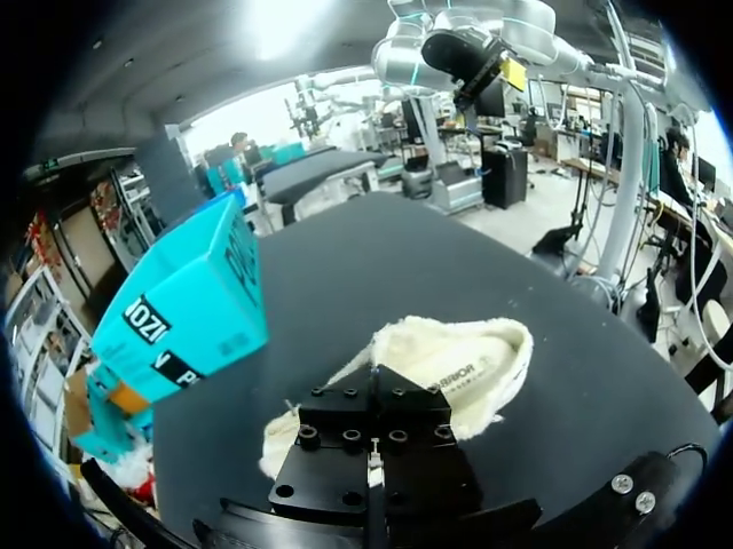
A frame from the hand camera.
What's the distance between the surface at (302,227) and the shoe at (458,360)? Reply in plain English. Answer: About 0.54 m apart.
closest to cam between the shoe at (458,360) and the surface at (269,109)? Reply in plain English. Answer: That's the shoe at (458,360).
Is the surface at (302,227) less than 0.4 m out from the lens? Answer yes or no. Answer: No.
